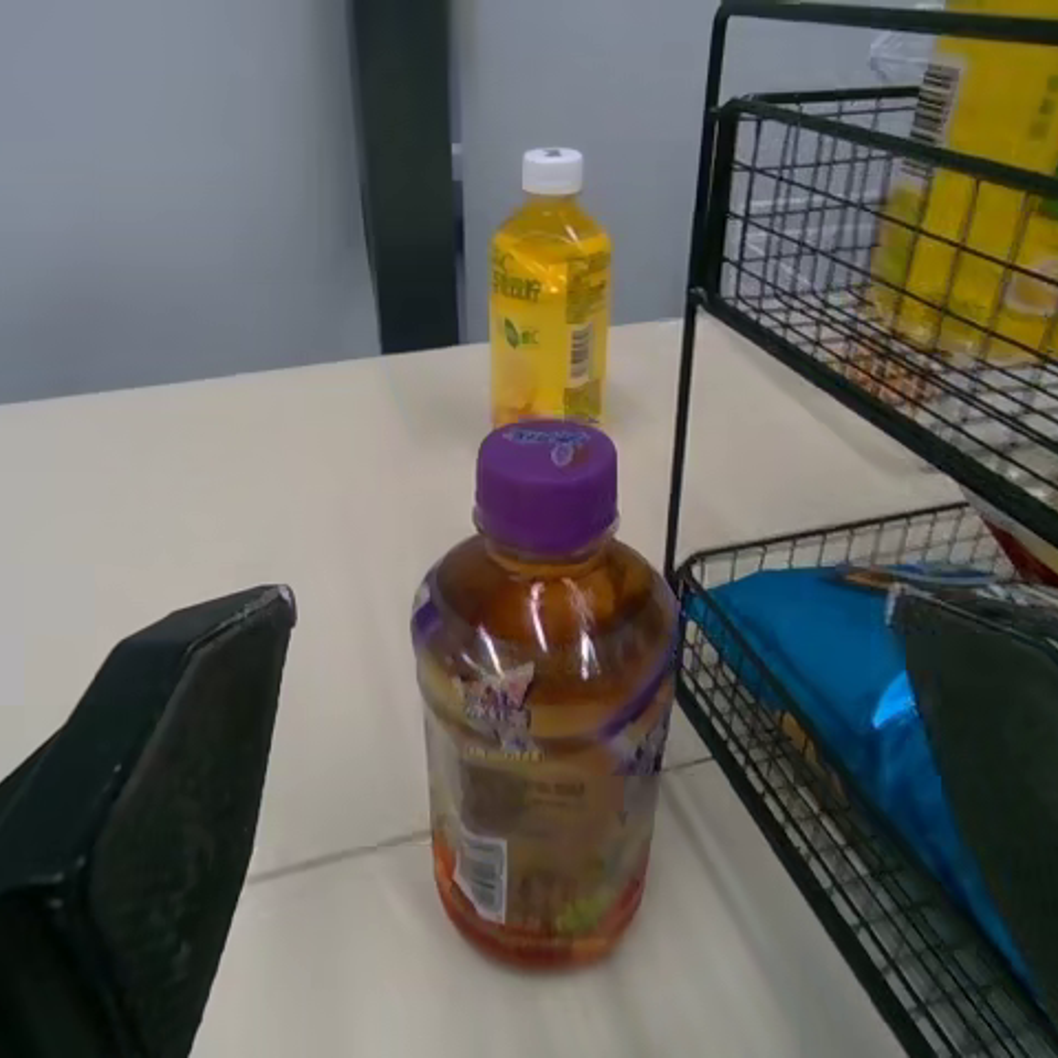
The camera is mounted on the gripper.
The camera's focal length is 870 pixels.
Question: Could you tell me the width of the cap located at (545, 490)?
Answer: 0.028 m

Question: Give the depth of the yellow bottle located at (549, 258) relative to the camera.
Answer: 0.417 m

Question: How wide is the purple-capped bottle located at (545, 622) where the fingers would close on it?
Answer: 0.056 m

